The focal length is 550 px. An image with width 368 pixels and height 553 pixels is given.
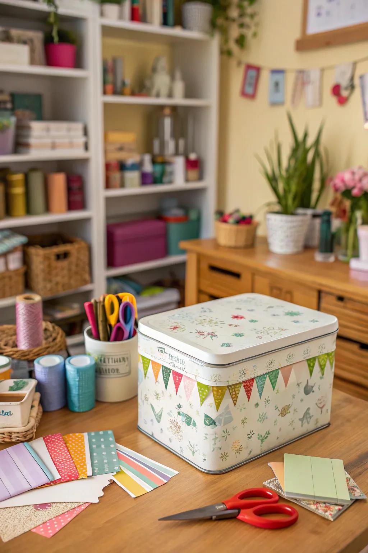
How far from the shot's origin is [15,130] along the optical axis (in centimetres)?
277

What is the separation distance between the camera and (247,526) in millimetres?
876

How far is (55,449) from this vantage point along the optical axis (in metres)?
1.08

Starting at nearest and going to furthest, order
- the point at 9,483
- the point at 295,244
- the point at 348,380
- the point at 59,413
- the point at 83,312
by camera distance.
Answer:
the point at 9,483, the point at 59,413, the point at 348,380, the point at 295,244, the point at 83,312

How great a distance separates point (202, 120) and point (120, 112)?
1.63 feet

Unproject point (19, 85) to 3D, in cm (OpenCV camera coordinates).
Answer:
(-85, -98, 286)

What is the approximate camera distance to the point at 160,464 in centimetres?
104

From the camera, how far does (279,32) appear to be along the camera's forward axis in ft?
9.68

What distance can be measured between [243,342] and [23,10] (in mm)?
2243

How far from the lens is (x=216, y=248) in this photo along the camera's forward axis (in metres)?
2.68

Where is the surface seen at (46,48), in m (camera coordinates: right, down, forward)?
(-0.67, -1.12, 2.71)

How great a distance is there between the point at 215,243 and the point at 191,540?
2.03m

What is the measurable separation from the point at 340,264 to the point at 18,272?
1.51 m

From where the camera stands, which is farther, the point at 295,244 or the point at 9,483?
the point at 295,244

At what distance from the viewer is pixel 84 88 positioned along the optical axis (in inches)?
110

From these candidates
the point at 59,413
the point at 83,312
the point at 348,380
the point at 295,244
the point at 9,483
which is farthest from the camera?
the point at 83,312

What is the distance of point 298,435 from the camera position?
113 cm

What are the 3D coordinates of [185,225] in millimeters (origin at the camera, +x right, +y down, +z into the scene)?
(8, -304, 3334)

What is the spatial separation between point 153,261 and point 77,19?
4.38 feet

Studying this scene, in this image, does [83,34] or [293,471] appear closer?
[293,471]

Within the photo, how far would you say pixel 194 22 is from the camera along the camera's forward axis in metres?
3.09

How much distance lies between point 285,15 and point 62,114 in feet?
4.21

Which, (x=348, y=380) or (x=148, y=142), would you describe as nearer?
(x=348, y=380)
